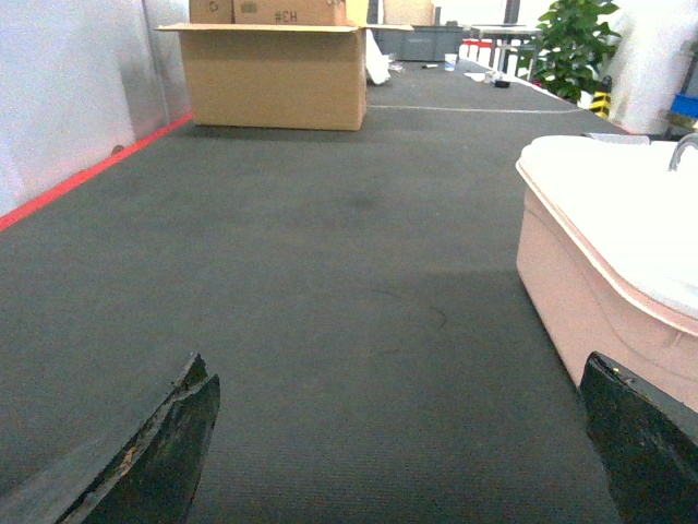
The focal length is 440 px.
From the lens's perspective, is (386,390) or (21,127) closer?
(386,390)

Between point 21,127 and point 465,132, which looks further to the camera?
point 465,132

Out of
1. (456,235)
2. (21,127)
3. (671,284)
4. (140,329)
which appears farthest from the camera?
(21,127)

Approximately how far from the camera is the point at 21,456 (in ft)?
1.08

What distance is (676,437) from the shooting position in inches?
2.88

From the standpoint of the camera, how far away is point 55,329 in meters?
0.46

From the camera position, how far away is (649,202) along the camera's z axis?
337 mm

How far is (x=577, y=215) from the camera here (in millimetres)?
343

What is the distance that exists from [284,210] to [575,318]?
49.1cm

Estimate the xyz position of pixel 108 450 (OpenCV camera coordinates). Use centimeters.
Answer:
(-3.9, 2.8, 6.9)

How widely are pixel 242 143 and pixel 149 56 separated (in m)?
0.38

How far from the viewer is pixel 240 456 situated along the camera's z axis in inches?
13.05

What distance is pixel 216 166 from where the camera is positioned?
91.6cm

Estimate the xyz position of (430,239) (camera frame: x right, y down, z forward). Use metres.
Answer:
(0.105, -0.047, 0.642)

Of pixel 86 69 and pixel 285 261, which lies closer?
pixel 285 261

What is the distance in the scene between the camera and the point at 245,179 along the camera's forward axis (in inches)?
33.58

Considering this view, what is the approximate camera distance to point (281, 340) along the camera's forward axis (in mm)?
443

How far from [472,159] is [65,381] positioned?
0.86 meters

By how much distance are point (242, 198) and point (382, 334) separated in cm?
43.7

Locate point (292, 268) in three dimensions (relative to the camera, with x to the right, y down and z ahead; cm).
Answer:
(-8.4, -0.5, 56.6)

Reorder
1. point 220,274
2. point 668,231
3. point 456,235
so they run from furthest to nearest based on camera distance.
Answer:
1. point 456,235
2. point 220,274
3. point 668,231

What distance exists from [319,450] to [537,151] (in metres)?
0.35

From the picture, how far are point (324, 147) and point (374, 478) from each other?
0.85 metres
